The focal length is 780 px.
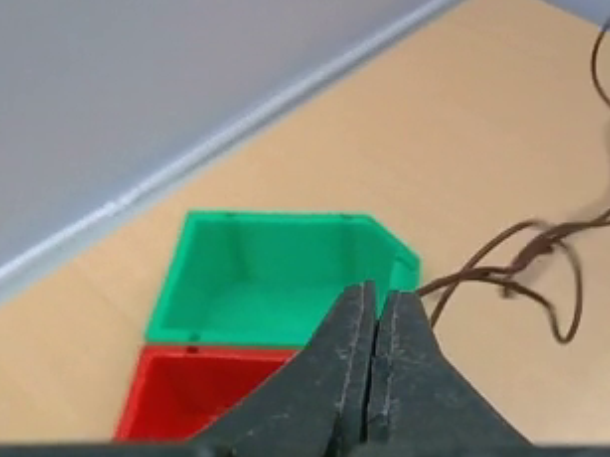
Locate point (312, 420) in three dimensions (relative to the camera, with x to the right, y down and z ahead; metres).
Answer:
(0.001, 0.021, 0.085)

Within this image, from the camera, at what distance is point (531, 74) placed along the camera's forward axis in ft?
2.638

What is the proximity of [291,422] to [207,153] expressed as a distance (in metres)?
0.708

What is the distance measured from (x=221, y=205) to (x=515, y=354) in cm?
30.1

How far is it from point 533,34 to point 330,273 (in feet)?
1.357

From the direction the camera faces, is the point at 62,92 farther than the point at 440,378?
Yes

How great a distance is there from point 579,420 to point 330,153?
1.141ft

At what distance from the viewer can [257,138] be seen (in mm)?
785

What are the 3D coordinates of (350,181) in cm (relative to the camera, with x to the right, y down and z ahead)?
(4.4, -4.4, 72.8)

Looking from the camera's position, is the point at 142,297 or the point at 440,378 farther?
the point at 142,297

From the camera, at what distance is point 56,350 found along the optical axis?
0.640 meters

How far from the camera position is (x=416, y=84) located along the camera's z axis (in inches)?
32.08

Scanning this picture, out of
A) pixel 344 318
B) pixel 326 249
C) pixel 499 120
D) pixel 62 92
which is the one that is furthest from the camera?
pixel 499 120

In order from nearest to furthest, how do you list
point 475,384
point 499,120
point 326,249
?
point 475,384 < point 326,249 < point 499,120

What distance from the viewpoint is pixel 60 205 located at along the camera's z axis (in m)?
0.720

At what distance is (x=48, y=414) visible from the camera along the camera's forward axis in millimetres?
601

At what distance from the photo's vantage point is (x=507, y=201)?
0.688m

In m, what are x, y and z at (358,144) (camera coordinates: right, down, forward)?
(0.054, -0.083, 0.761)

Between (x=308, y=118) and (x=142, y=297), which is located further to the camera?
(x=308, y=118)

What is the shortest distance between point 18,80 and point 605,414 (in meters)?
0.507

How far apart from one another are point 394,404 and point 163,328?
0.468 metres

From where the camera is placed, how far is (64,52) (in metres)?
0.640

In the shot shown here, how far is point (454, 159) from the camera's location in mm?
733
